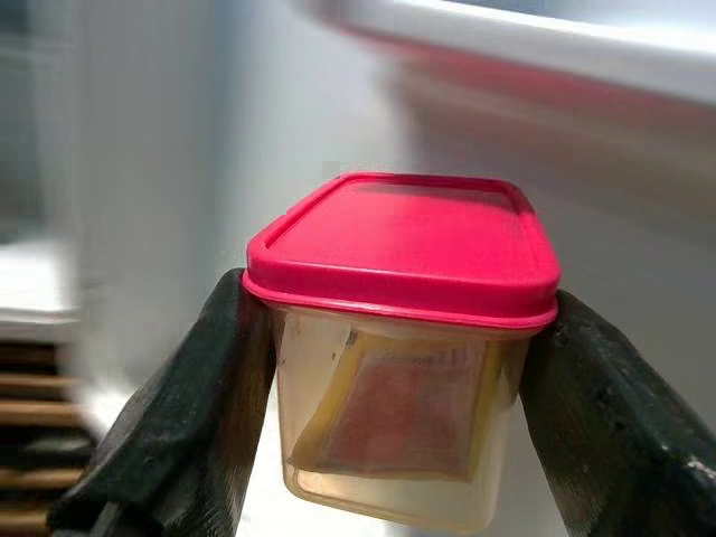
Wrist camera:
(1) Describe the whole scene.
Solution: Two dark gripper fingers hold a clear plastic container with a pinkish-red lid, and a packet is visible inside it. Behind it are blurry white and pale grey surfaces, with a rounded white edge at the upper right. Brown slats or bars show at the lower left.
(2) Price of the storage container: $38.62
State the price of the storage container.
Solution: The storage container costs $38.62.
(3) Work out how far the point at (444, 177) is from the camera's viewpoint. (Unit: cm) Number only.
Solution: 12.9
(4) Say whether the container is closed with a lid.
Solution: Yes, it is.
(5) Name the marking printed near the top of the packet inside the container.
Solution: A barcode.
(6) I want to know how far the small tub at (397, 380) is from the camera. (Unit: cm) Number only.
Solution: 8.7
